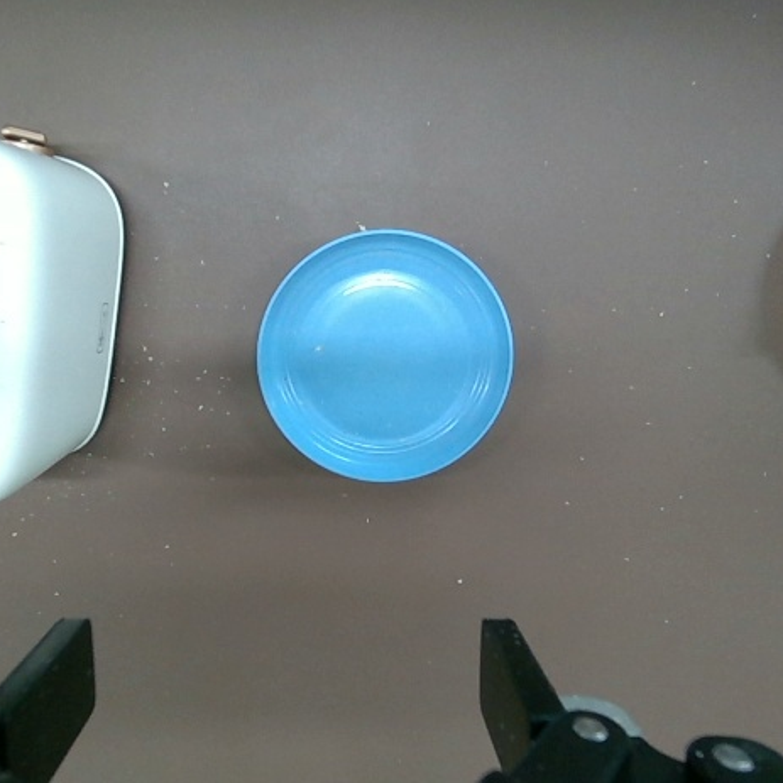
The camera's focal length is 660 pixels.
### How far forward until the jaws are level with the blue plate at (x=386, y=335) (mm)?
About 364 millimetres

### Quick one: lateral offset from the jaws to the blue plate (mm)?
Right 54 millimetres

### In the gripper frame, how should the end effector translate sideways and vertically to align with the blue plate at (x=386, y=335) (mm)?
Right 54 millimetres, then up 69 millimetres

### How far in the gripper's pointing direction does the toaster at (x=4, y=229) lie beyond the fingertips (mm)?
About 201 millimetres

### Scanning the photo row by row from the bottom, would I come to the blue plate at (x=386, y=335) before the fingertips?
No

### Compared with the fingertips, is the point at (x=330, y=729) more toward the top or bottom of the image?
Bottom

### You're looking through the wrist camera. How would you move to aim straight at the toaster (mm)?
Left 167 millimetres, then up 129 millimetres

